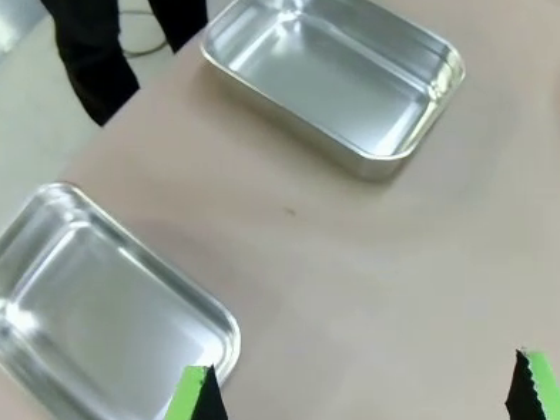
> Depth of the spot at (221, 178) from the viewer? Measure in cm.
About 39.9 cm.
> Which is at a greater distance from the camera, the spot at (411, 345) or the spot at (396, 59)?
The spot at (396, 59) is further away.
> Depth reading at the spot at (374, 329)? Measure in cm.
35.7 cm from the camera.
> please estimate depth for the spot at (366, 338)
Measure in cm.
Estimated at 35.5 cm.
> How far is the spot at (329, 390) from where the picture was taken? Measure in cm.
The spot at (329, 390) sits about 34.3 cm away.
